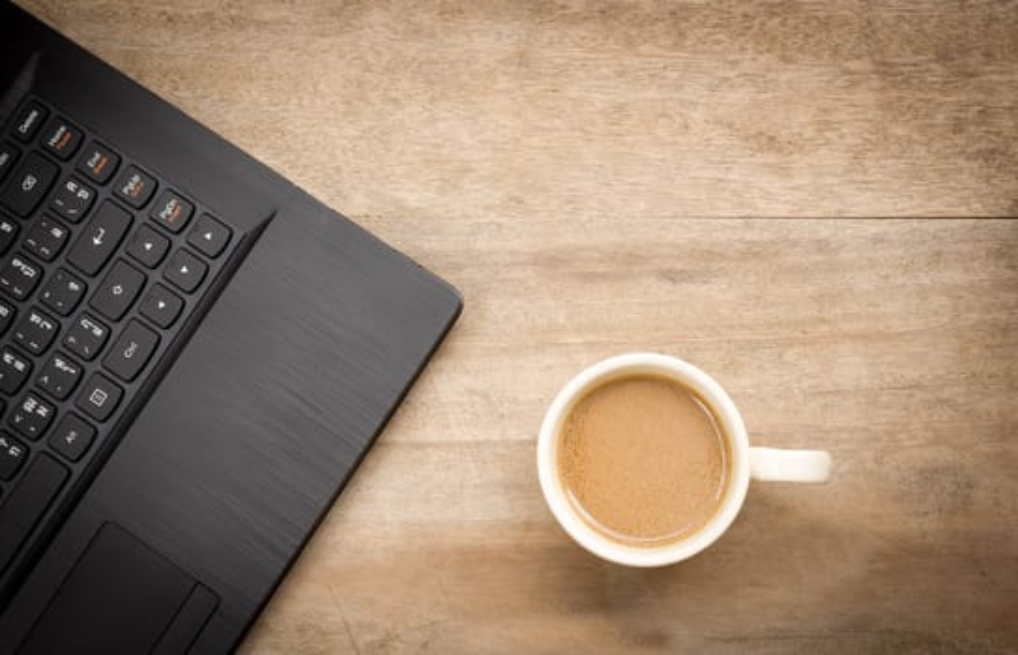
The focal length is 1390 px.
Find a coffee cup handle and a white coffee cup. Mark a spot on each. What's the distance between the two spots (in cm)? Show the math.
Coffee cup handle: pixel (788, 465), depth ≈ 54.4 cm
White coffee cup: pixel (728, 427), depth ≈ 54.3 cm
Offset in the image plane ≈ 2.8 cm
Depth offset = 54.4 - 54.3 = 0.1 cm
Straight-line distance = √(offset in the image plane² + depth offset²) = √(2.8² + 0.1²) = 2.8 cm
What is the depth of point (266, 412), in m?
0.571
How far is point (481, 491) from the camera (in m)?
0.584
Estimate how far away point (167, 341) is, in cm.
56.0
